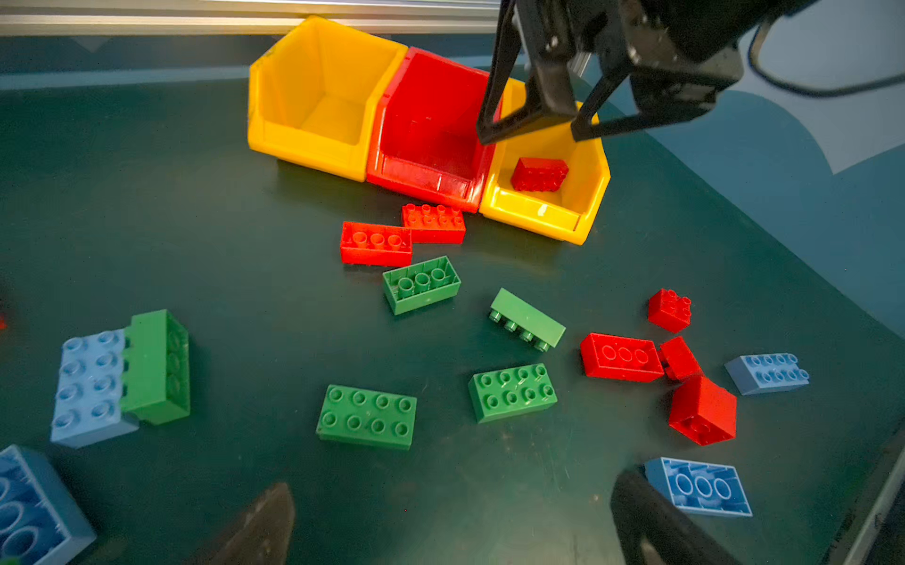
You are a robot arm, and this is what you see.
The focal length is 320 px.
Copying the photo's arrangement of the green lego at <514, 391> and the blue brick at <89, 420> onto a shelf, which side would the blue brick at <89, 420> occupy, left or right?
Left
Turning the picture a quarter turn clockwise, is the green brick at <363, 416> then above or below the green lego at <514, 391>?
Above
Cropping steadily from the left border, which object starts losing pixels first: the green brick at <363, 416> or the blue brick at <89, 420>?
The blue brick
